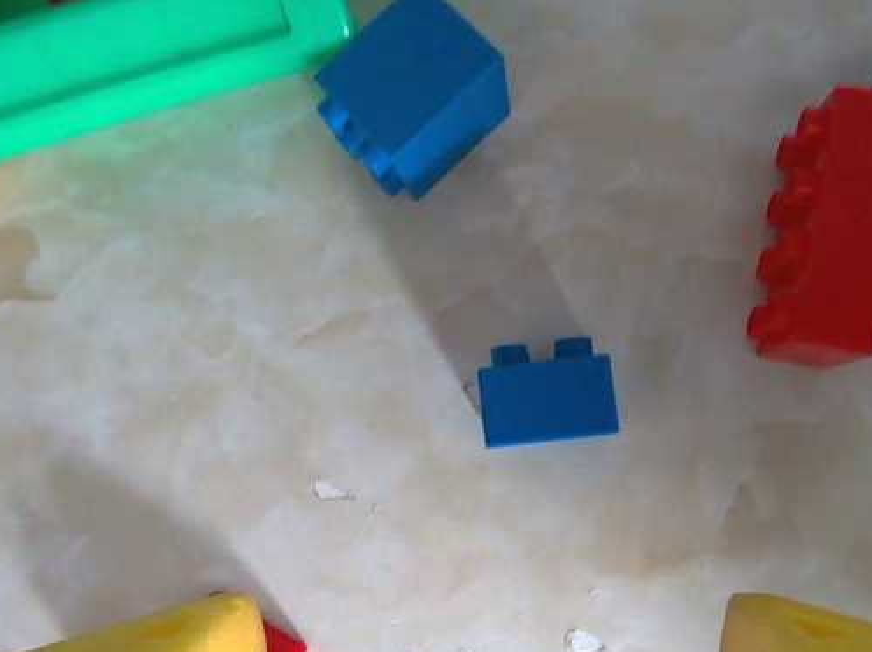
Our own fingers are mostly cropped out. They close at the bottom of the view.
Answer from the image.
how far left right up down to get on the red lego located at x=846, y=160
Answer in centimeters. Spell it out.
Eight centimetres to the right / five centimetres up.
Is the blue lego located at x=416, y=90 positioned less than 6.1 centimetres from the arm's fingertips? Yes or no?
No.
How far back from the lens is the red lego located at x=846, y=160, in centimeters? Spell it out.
Sixteen centimetres.
